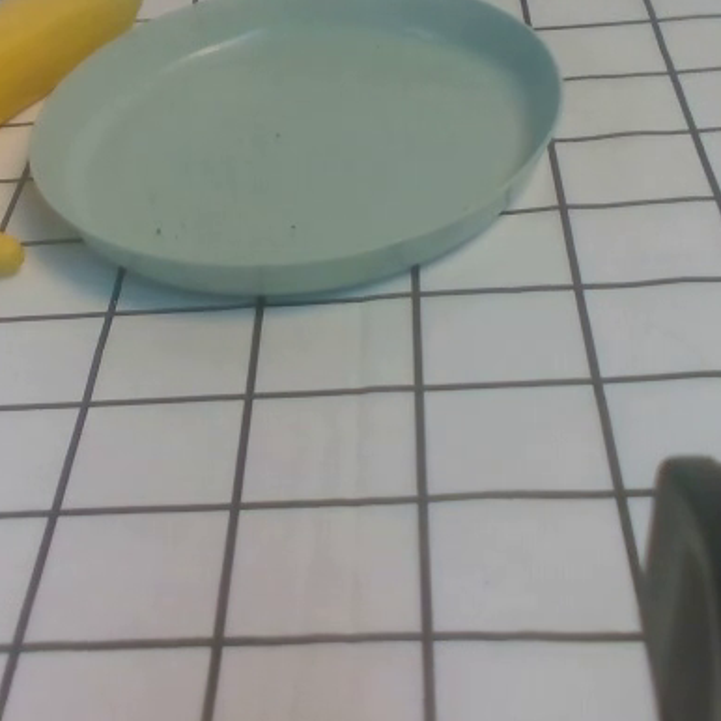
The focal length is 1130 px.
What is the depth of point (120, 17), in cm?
46.9
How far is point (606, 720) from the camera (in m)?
0.236
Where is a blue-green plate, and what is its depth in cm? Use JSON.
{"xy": [301, 137], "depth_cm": 40.9}
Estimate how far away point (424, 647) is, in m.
0.254
